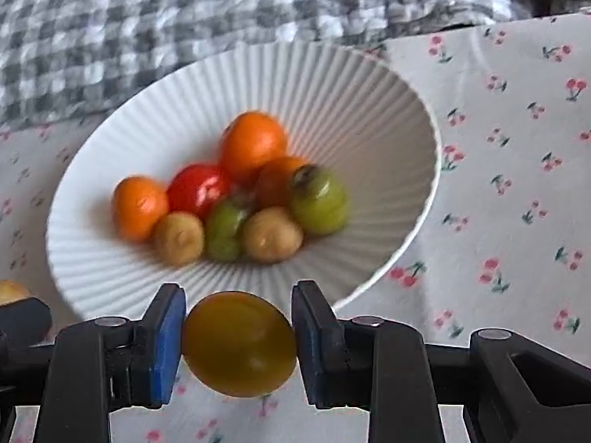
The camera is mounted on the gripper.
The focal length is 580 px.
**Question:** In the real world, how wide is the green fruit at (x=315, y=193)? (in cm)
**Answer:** 2.8 cm.

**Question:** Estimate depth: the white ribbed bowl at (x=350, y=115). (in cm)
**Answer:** 32.7 cm.

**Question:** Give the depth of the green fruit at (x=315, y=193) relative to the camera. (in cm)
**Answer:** 26.5 cm.

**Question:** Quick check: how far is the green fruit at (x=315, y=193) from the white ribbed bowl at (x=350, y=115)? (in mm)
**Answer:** 79 mm.

